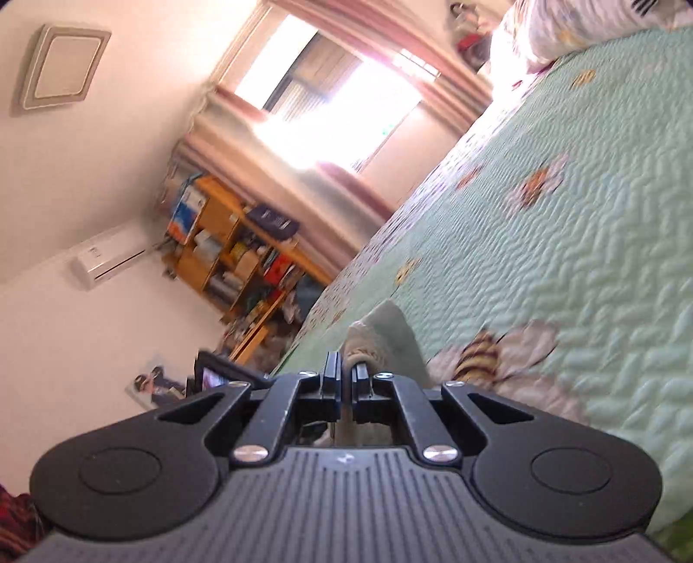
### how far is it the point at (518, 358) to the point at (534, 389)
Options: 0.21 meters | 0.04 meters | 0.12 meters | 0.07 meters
0.04 meters

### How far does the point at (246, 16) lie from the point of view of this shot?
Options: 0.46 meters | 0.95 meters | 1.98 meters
1.98 meters

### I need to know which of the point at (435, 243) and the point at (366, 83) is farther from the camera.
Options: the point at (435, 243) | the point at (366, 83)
the point at (366, 83)

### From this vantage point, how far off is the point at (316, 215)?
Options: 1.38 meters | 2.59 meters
2.59 meters

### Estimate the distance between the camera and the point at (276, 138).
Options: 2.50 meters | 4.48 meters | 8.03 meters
2.50 meters

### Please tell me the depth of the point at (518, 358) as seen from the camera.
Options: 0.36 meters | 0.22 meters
0.22 meters

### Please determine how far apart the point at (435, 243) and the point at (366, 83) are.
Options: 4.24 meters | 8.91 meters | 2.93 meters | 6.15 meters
2.93 meters

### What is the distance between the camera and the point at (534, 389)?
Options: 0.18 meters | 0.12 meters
0.18 meters

